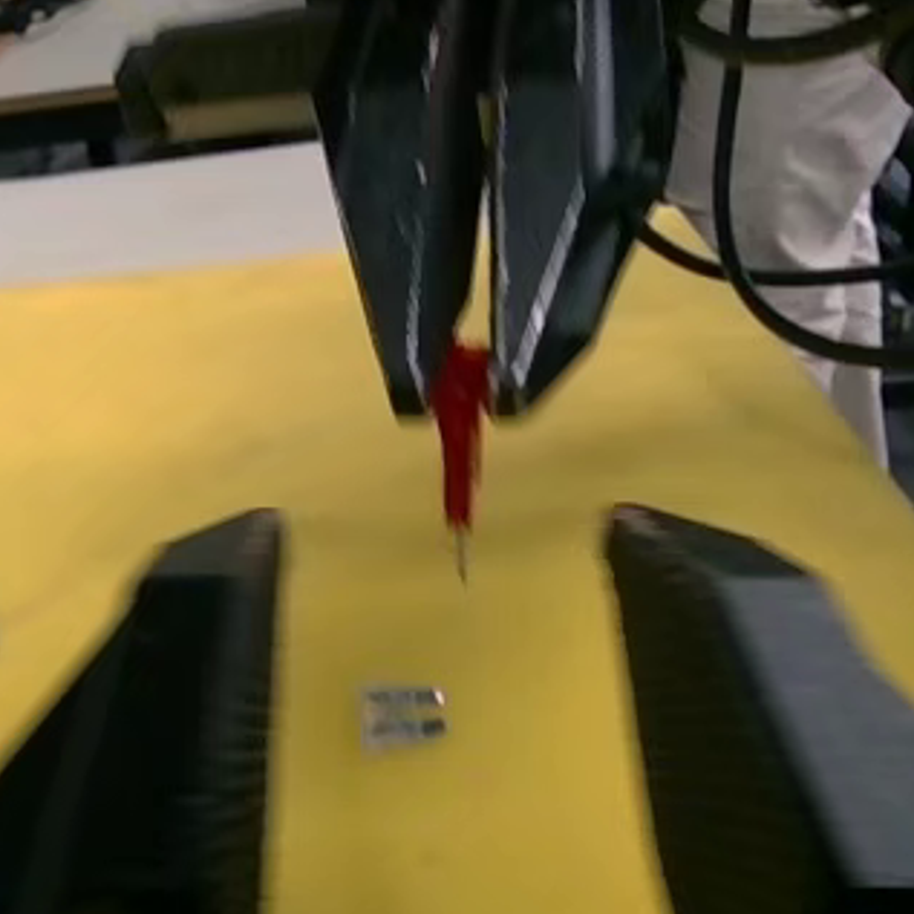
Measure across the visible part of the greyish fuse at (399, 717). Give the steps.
Actual size: about 1.8 cm
Endpoints: (361, 717), (445, 717)
Size in the image = 445 - 361 = 84 px
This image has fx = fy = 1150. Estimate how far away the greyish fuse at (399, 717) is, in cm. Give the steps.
Depth = focal length * actual size / size in the image = 1150 * 1.8 / 84 = 24.6 cm
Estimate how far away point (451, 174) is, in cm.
11.7
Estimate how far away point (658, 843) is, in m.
0.09
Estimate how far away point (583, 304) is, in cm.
10.3
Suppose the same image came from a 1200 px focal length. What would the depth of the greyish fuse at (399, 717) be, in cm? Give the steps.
Depth = focal length * actual size / size in the image = 1200 * 1.8 / 84 = 25.7 cm
